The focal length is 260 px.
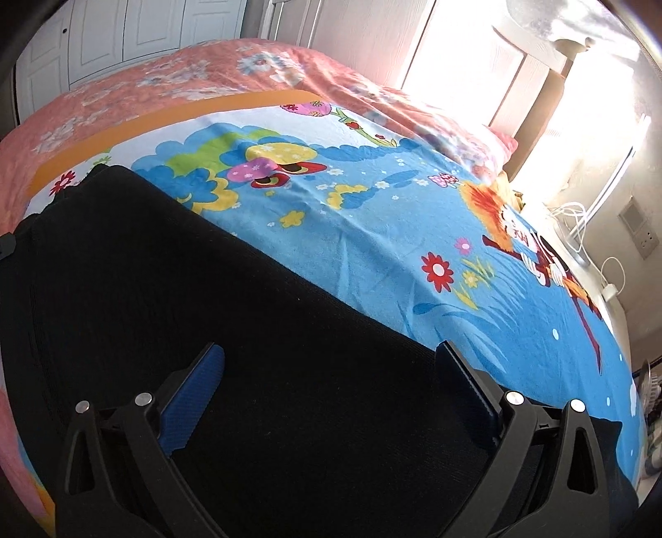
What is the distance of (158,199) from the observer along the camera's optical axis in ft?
0.476

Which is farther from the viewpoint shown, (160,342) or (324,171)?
(324,171)

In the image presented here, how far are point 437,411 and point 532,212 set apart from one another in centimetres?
59.5

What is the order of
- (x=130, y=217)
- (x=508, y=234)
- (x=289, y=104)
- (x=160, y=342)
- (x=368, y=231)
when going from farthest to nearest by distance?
(x=289, y=104) → (x=508, y=234) → (x=368, y=231) → (x=130, y=217) → (x=160, y=342)

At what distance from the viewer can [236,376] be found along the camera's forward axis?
103mm

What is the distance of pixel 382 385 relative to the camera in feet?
0.360

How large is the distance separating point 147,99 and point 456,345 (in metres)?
0.708

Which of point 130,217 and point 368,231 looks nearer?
point 130,217

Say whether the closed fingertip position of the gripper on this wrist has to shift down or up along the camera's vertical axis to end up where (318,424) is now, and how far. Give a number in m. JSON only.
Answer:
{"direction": "down", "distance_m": 0.029}

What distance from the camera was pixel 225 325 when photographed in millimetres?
114

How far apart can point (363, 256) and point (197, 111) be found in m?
0.360

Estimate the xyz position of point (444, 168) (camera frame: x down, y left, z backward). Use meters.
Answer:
(-0.161, -0.171, -0.338)

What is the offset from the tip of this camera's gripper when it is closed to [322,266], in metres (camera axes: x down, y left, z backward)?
(-0.042, 0.007, -0.040)

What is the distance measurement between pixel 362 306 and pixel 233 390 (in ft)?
0.292

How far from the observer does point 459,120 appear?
0.452 m

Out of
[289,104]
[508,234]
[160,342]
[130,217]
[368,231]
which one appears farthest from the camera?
[289,104]

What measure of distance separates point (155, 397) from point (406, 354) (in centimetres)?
11.0

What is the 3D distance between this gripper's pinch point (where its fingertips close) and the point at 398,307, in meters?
0.053

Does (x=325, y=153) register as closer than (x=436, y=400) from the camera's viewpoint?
No

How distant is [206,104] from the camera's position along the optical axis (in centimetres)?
32.6

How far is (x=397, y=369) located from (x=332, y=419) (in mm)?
39

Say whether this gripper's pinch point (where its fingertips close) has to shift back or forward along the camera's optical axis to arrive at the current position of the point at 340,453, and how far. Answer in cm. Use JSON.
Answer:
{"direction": "back", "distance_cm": 3.8}

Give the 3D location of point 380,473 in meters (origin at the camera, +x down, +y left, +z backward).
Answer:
(0.089, -0.022, -0.087)

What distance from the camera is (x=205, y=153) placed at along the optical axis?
240mm

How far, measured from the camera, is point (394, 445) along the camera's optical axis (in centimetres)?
9.6

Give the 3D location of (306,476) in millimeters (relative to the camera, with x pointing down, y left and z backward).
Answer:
(85, 11, -82)

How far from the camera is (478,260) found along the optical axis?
209mm
